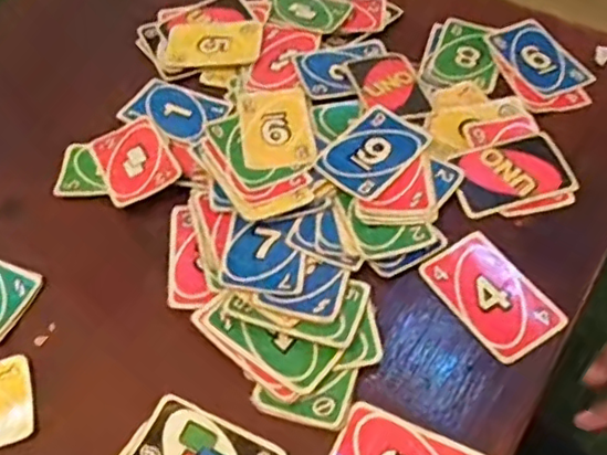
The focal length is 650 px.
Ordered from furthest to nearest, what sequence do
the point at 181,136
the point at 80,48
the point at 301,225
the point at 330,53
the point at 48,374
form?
the point at 80,48, the point at 330,53, the point at 181,136, the point at 301,225, the point at 48,374

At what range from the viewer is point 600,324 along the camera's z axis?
71.9 cm

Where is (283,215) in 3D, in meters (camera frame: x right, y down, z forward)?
(-0.014, -0.008, 0.454)

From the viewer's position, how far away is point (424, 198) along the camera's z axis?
1.505 feet

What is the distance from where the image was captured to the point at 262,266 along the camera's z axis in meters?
0.43

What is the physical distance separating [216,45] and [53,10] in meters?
0.23

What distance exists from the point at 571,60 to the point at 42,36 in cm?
51.7

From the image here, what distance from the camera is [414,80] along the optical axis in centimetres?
53.2

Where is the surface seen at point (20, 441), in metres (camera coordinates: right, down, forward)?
(-0.167, 0.126, 0.372)

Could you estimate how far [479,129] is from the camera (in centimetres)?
50.0

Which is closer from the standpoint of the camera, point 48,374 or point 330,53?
point 48,374

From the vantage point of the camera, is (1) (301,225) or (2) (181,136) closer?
(1) (301,225)

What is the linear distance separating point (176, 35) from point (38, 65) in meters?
0.20

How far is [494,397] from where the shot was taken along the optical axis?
0.38 meters

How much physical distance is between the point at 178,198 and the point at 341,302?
14.7cm

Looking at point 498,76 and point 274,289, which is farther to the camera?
point 498,76

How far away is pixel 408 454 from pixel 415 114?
0.842 ft

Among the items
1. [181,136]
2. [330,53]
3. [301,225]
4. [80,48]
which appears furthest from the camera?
[80,48]

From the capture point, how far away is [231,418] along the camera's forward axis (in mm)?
379

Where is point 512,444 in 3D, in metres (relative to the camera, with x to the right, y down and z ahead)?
(0.116, 0.121, 0.365)

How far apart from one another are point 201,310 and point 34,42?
1.379 feet

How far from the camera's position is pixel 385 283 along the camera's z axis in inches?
16.88

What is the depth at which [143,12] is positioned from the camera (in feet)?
2.22
